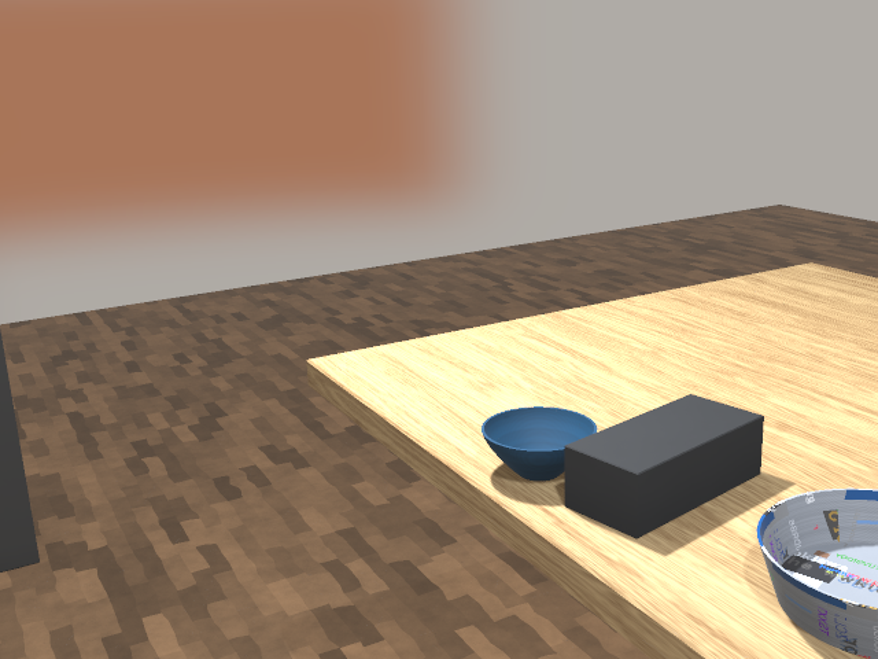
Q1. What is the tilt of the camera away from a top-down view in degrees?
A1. 73 degrees

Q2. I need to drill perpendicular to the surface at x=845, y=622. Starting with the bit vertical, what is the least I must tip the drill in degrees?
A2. 71 degrees

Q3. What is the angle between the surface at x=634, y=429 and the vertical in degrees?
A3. 90 degrees

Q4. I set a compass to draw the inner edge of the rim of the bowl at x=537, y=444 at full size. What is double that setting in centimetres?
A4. 8 centimeters

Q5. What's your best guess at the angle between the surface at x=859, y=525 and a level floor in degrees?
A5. 71 degrees

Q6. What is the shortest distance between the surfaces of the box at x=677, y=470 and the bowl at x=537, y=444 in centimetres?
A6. 1 centimeter

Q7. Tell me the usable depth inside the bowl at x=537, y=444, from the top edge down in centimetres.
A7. 3 centimeters

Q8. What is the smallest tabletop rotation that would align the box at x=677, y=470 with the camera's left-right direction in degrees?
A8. 40 degrees

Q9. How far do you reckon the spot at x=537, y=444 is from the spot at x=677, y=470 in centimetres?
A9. 14 centimeters

